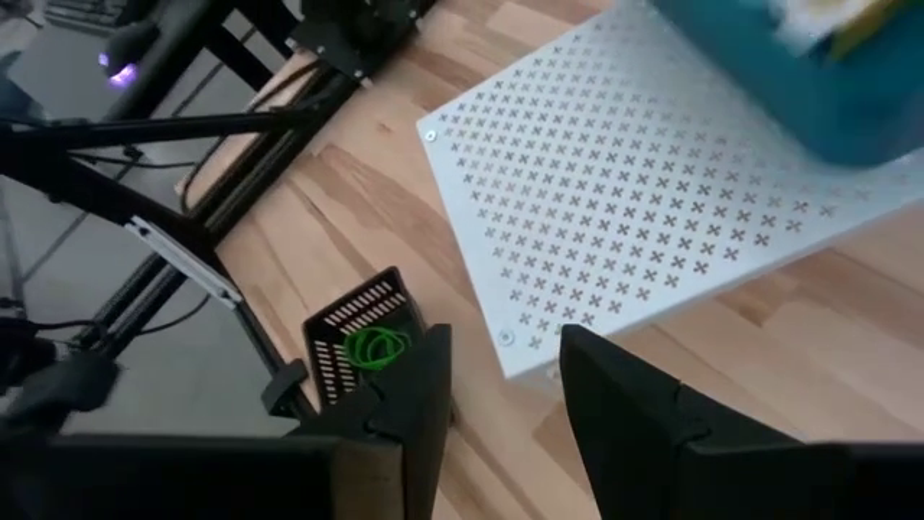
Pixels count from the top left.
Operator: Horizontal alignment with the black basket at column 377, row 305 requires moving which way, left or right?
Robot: left
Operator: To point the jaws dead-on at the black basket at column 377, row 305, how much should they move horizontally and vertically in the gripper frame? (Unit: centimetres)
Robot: left 10 centimetres, down 15 centimetres
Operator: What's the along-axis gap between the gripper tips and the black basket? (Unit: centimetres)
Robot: 33 centimetres
